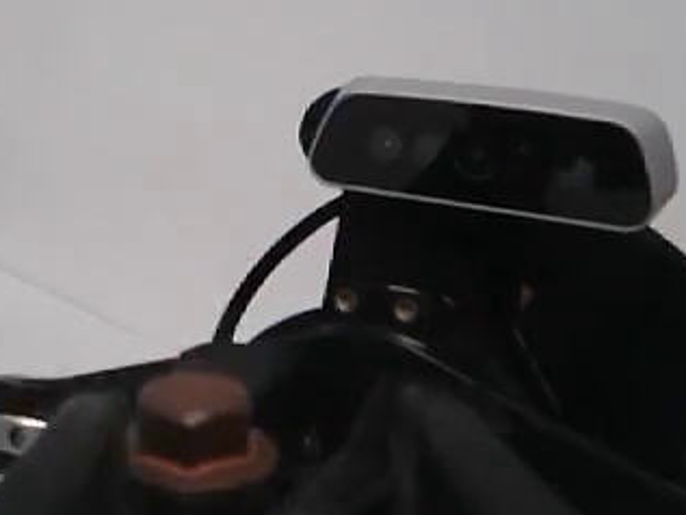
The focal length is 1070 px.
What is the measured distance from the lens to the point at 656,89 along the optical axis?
71.1 cm

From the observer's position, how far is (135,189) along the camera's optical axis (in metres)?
0.804

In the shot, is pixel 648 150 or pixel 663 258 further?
pixel 663 258

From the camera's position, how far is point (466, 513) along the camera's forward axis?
94 millimetres

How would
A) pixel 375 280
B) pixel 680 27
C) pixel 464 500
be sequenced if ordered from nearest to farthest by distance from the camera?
pixel 464 500, pixel 375 280, pixel 680 27

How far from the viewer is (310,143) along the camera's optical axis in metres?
0.237

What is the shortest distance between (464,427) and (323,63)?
2.191 feet

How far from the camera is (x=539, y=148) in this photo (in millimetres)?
221

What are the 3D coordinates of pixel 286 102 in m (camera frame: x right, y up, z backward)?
(-0.040, 0.112, -0.767)

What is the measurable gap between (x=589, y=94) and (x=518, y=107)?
0.522 meters

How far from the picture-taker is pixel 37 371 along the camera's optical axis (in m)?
0.682

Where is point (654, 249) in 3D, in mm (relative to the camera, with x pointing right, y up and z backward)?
(71, 2, -256)

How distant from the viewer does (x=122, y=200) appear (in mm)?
808

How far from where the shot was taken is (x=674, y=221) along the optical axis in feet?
2.358

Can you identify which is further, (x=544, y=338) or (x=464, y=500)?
(x=544, y=338)

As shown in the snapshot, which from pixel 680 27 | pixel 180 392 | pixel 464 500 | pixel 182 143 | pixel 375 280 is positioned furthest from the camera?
pixel 182 143

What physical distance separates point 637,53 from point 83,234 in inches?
16.71

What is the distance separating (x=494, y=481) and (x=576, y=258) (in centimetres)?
15.8

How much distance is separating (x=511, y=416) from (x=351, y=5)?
58.7 cm

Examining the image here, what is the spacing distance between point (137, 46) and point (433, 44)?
22.3 cm

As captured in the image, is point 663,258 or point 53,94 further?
point 53,94

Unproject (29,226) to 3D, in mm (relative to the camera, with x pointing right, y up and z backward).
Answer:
(-249, 24, -831)

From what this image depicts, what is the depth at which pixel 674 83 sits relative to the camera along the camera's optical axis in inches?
27.87
